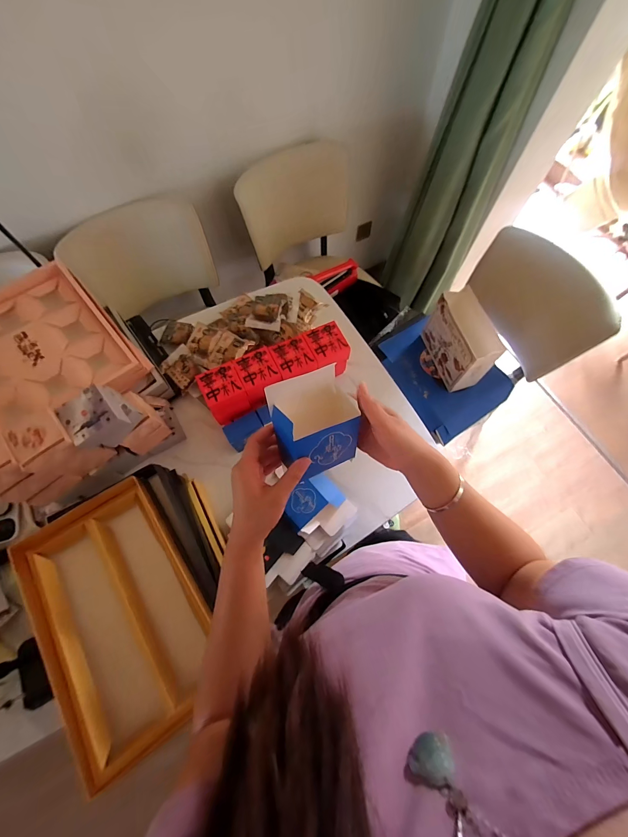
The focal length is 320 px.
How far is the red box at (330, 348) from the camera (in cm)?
76.4
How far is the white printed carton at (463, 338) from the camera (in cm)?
108.8
